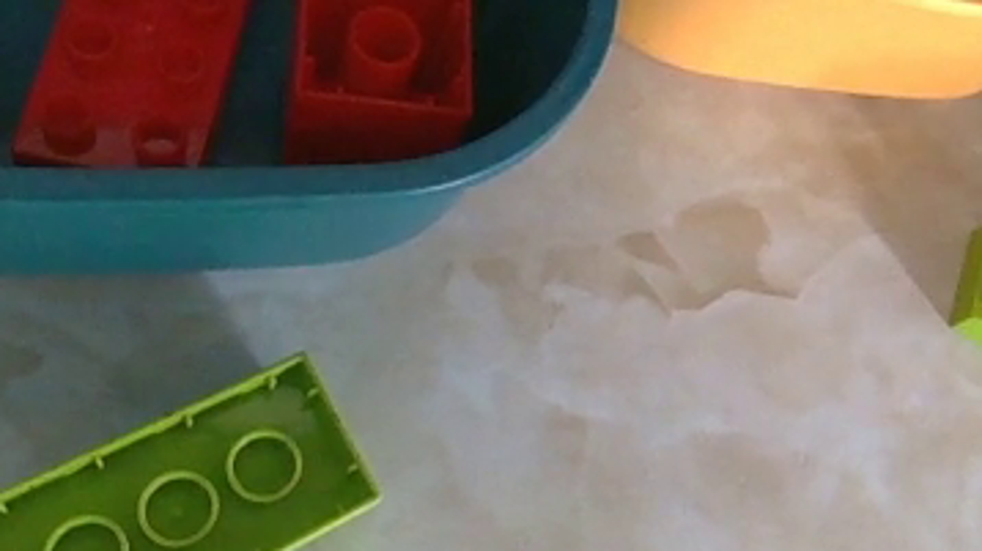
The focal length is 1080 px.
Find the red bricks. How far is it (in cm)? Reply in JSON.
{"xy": [144, 20], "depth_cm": 20.6}
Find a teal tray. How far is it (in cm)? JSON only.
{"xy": [171, 220], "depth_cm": 16.2}
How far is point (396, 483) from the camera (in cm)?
21.4
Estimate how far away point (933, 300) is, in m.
0.278
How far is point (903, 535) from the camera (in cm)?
25.1
